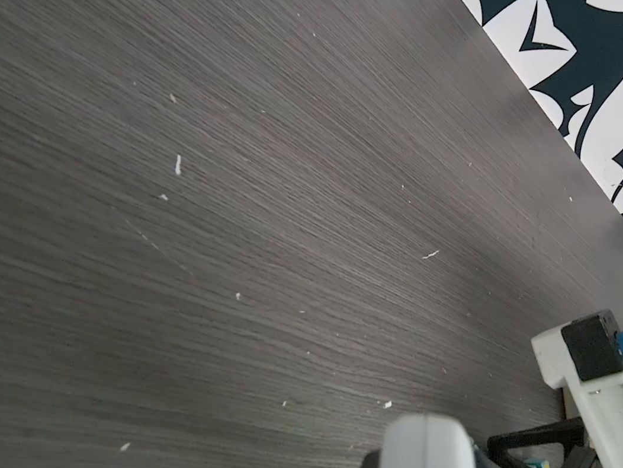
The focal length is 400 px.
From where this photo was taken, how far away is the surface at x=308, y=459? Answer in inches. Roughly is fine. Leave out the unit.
8

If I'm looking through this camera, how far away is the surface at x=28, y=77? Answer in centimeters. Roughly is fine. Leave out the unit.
20

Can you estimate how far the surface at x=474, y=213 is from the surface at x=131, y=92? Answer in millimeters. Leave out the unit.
281

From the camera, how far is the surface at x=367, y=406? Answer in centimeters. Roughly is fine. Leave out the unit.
24

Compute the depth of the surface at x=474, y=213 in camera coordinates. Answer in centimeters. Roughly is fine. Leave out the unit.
36

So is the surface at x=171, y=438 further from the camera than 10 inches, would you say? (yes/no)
No.

